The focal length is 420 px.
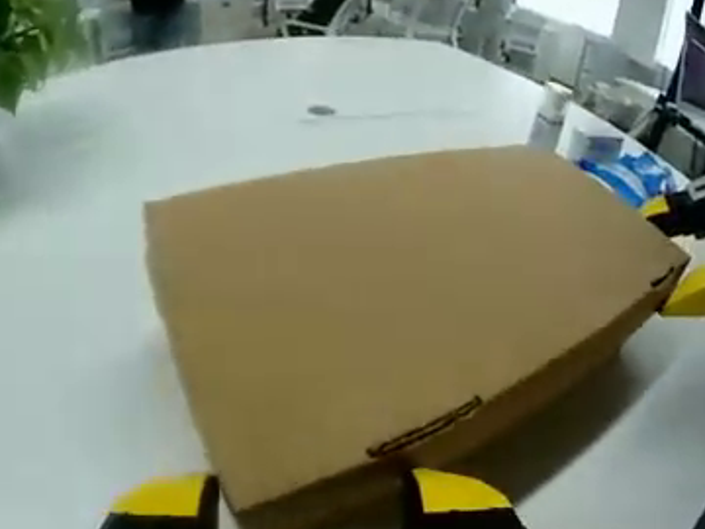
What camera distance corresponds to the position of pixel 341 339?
0.417 ft

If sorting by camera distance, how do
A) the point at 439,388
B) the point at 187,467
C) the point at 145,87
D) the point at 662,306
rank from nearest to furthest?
the point at 439,388
the point at 187,467
the point at 662,306
the point at 145,87

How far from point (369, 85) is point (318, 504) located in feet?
2.243

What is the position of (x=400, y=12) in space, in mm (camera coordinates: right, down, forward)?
(434, -2056, 2925)

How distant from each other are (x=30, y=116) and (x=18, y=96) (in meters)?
0.341

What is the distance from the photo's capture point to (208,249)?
154 millimetres

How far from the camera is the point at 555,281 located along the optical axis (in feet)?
0.544

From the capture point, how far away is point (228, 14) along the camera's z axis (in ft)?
8.225

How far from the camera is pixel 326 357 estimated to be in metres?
0.122

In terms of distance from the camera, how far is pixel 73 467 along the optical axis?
159 millimetres

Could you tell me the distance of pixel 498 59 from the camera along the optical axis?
320.1 cm

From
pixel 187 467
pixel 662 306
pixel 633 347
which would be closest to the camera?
pixel 187 467

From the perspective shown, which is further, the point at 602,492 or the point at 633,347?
the point at 633,347

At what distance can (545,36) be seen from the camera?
3911 millimetres

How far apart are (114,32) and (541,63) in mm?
4369

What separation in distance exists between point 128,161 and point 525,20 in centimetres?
451.5

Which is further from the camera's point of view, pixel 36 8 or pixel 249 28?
pixel 249 28

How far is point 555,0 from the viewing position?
3.947 meters

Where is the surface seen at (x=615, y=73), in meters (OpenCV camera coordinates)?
(3.013, -2.181, 3.619)

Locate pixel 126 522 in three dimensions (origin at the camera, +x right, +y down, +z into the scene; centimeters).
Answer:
(-5.0, 5.7, 6.9)

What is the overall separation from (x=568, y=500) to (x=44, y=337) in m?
0.340

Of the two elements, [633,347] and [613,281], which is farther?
[633,347]

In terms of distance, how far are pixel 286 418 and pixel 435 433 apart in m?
0.043
